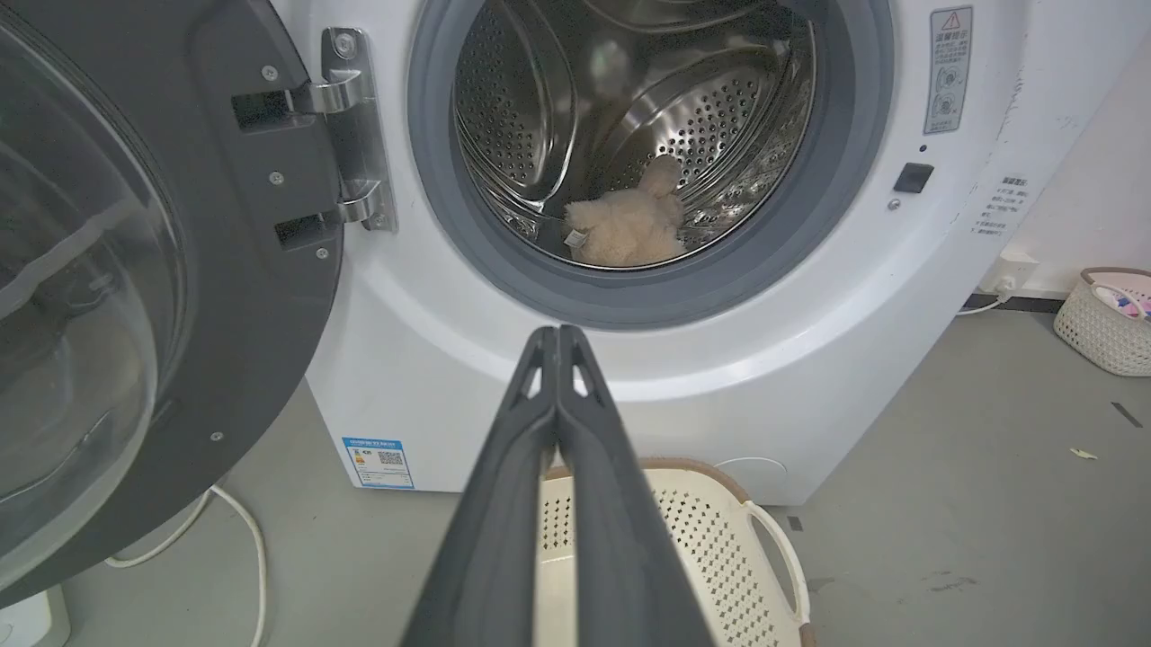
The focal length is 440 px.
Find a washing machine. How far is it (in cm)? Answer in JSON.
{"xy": [298, 167], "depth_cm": 26.3}
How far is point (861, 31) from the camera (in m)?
0.264
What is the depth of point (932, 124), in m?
0.299
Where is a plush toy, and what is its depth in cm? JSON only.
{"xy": [625, 223], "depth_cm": 53.2}
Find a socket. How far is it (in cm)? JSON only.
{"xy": [1012, 268], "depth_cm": 95.1}
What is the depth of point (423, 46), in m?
0.279
